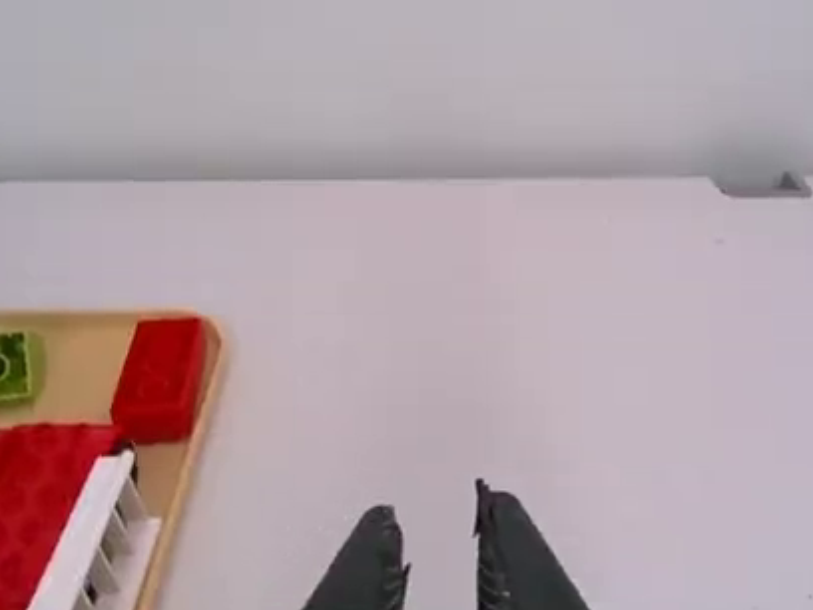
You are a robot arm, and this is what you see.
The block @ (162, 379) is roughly 0.04 meters across.
